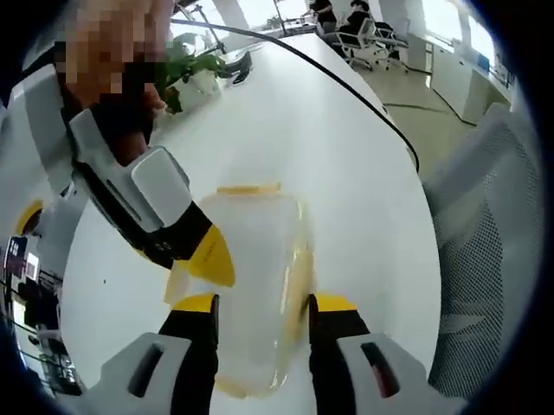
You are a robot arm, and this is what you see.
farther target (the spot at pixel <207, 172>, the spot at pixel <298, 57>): The spot at pixel <298, 57>.
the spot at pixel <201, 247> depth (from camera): 0.084 metres.
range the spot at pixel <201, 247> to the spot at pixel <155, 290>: 0.239 metres.
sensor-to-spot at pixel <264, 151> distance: 0.300 metres.
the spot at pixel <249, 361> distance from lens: 0.150 metres.
